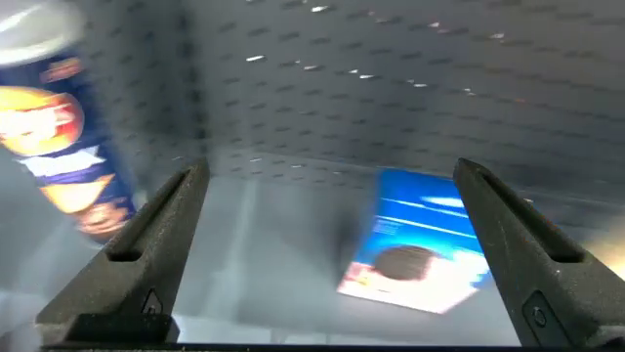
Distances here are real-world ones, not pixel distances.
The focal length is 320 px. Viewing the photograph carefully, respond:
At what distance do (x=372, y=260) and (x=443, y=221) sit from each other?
0.07m

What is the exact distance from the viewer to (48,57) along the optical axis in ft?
0.56

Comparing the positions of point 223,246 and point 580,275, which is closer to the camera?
point 580,275

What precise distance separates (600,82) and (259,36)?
26.9cm

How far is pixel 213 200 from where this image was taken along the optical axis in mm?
374

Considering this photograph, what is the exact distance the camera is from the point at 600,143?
28.6 centimetres

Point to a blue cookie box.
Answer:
(420, 248)

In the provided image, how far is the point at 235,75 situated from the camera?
268 mm

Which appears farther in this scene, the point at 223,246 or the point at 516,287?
the point at 223,246

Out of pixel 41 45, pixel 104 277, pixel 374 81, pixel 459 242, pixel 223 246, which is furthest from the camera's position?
pixel 223 246

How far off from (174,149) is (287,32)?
0.588ft

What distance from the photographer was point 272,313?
29.9 cm

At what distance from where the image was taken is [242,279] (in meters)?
0.32

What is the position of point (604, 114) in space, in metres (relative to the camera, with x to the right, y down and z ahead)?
(0.249, -0.052, 0.266)

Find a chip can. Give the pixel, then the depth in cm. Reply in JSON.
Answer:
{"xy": [59, 147], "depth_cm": 20.0}

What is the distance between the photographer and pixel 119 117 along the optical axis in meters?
0.31

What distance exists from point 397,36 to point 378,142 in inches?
4.04

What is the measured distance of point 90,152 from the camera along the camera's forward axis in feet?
0.71

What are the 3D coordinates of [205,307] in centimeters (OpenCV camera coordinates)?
(-9.8, 12.3, 29.5)
